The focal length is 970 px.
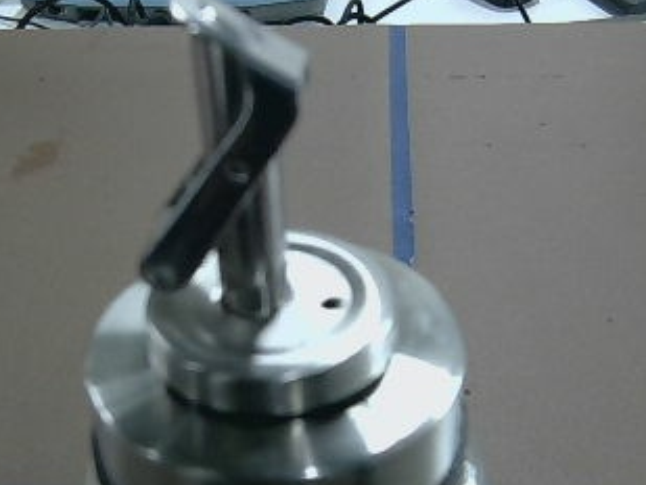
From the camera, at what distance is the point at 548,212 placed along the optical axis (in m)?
0.458

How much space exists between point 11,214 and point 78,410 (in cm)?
14.7

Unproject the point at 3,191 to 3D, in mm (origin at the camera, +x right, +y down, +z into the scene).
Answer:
(-161, -26, 480)

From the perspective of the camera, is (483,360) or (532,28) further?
(532,28)

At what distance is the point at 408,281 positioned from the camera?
137mm

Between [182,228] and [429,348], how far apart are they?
0.037 metres

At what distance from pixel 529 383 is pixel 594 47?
1.023 ft

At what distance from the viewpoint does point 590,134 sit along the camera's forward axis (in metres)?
0.517

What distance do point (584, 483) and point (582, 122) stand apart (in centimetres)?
25.6

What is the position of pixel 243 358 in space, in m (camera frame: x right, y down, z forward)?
(-0.010, 0.014, 0.116)

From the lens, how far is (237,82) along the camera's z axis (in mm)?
105

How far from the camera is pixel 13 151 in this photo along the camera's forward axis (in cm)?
51.1

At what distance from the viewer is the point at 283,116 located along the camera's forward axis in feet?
0.346

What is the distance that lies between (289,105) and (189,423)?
1.61 inches

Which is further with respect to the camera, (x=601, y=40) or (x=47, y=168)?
(x=601, y=40)

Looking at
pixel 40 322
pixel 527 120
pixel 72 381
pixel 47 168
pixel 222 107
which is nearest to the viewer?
pixel 222 107

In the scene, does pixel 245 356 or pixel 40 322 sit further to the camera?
pixel 40 322

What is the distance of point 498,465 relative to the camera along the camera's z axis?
33.0cm

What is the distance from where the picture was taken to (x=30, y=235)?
0.446 meters

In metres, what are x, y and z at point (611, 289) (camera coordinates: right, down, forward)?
(0.120, 0.020, 0.409)

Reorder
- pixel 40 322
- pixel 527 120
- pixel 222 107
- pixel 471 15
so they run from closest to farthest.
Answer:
pixel 222 107 < pixel 40 322 < pixel 527 120 < pixel 471 15

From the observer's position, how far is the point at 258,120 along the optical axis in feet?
0.348

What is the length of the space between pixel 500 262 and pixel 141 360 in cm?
31.7
